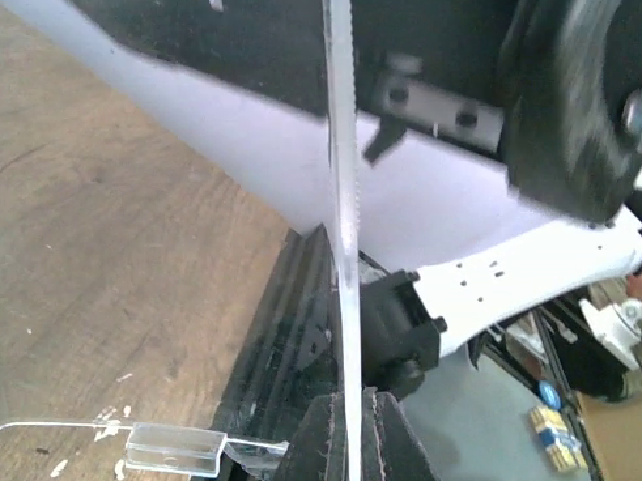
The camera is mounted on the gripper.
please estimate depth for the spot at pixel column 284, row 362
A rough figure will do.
Approx. 50 cm.

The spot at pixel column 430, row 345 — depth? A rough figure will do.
Approx. 39 cm.

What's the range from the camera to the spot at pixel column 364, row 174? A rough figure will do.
Approx. 70 cm.

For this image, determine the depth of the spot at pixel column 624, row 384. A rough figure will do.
Approx. 140 cm.

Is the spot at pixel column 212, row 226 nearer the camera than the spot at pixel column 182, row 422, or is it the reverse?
The spot at pixel column 182, row 422.

